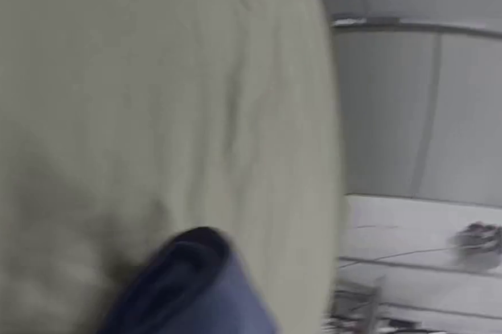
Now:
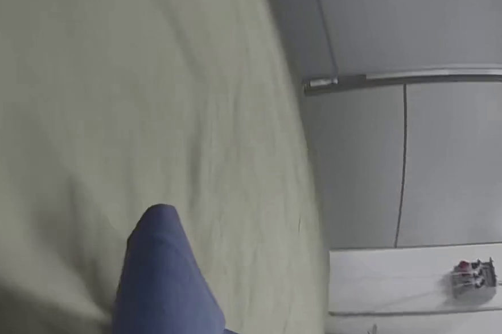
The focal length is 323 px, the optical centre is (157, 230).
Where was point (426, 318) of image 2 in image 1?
[432, 273]
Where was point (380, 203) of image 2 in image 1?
[401, 151]
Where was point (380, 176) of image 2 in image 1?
[403, 124]
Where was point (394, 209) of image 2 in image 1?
[414, 160]
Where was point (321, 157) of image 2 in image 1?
[345, 97]
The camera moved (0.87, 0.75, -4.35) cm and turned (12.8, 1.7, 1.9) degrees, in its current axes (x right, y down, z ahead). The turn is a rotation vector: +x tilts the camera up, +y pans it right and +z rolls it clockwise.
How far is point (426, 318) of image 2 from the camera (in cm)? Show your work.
Match in image 1: (432, 273)
Lens distortion: too large to triangulate
Depth by eye ≈ 191.1 cm
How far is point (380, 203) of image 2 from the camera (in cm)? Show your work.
Match in image 1: (401, 151)
Lens distortion: too large to triangulate
Depth by eye ≈ 156.5 cm
